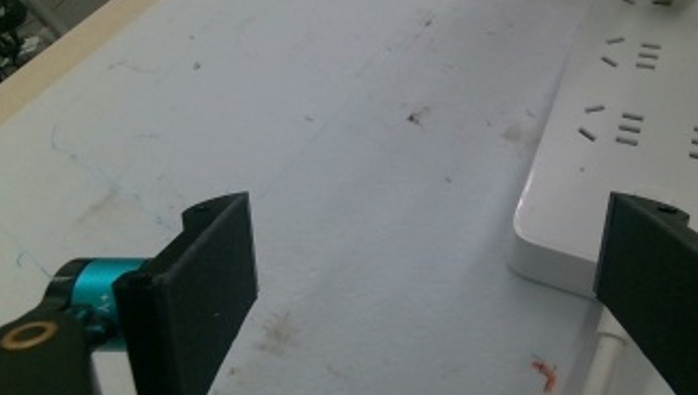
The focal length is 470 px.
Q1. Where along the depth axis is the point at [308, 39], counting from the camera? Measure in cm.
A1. 30.0 cm

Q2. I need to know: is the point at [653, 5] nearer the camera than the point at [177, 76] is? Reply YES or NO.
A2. YES

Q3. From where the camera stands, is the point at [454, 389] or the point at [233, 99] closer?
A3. the point at [454, 389]

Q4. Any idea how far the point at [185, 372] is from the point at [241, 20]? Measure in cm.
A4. 29.8 cm

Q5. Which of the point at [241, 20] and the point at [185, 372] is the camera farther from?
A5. the point at [241, 20]

